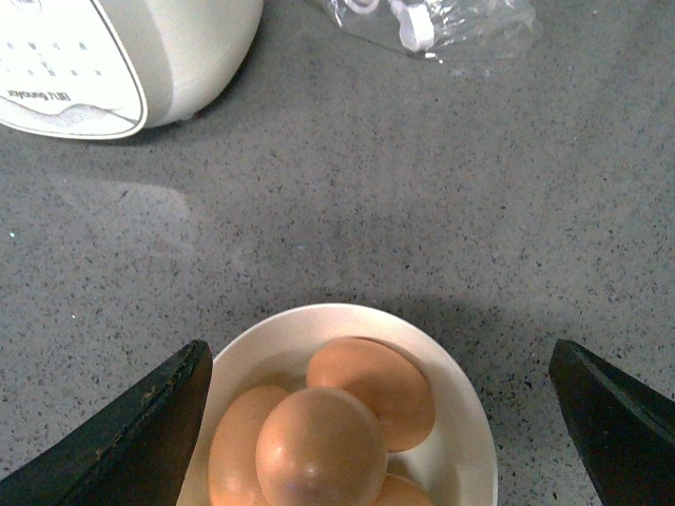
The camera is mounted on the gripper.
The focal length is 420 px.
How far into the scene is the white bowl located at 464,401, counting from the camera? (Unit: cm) 15.7
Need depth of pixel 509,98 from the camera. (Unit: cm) 30.7
